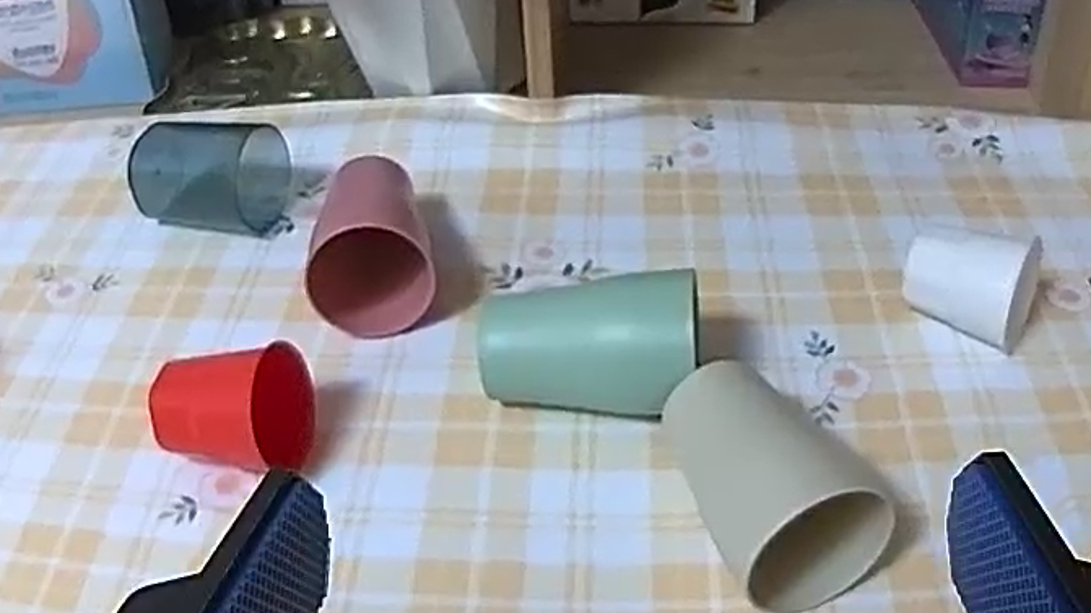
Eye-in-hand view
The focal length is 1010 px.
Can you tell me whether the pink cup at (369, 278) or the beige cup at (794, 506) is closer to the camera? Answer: the beige cup
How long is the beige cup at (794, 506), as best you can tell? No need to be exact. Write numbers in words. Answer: twelve centimetres
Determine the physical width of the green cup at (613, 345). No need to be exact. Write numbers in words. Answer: six centimetres
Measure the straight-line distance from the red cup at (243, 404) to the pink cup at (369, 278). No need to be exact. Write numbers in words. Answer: sixteen centimetres
